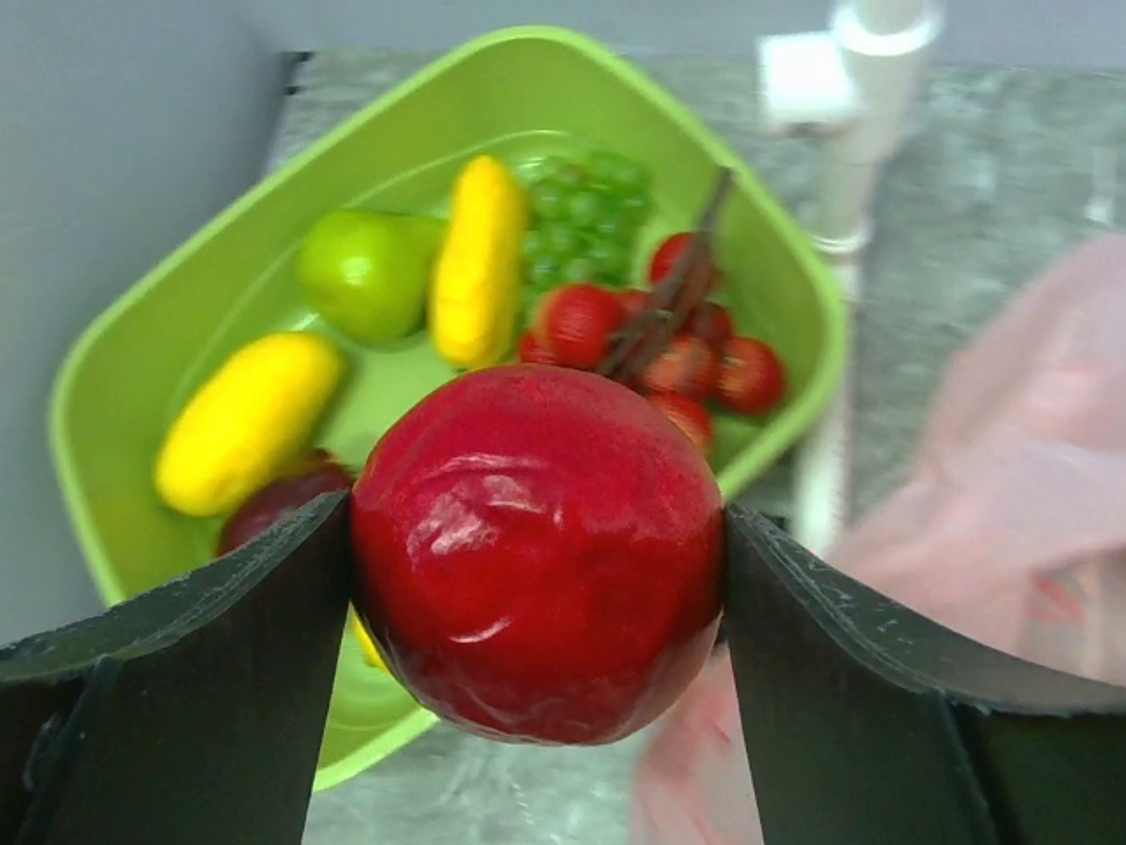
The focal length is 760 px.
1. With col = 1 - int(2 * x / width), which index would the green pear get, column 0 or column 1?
Column 1
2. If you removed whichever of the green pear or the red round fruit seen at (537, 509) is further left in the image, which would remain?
The red round fruit
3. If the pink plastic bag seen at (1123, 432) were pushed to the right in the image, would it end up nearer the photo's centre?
No
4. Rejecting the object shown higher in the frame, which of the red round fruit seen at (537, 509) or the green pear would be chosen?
The red round fruit
